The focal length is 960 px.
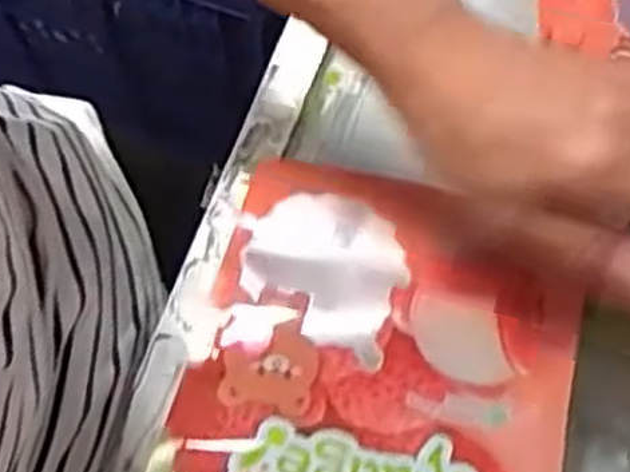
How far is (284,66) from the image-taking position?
0.491 m

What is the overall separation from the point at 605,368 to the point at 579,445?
37 millimetres

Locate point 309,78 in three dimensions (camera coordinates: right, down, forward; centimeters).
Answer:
(-0.3, -8.2, 49.0)

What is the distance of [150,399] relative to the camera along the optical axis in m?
0.442

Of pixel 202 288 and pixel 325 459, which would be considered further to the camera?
pixel 202 288

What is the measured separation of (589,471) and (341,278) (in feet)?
0.465

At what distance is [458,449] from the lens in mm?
388

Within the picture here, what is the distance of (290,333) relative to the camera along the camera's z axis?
0.406 meters

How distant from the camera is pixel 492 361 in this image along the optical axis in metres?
0.399

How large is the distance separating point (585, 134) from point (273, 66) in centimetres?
19.9

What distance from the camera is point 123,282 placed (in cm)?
46.2

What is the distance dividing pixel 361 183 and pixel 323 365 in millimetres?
88

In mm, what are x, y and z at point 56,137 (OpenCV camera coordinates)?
(-127, -49, 477)

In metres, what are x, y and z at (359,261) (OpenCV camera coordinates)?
(0.020, 0.011, 0.422)

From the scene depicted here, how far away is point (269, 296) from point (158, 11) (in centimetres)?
47.6

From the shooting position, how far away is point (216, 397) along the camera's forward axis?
1.297 ft

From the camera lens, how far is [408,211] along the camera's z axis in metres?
0.429

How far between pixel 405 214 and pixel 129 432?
156 millimetres

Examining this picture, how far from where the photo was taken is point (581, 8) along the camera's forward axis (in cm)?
48.3

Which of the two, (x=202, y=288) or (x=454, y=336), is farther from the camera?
(x=202, y=288)
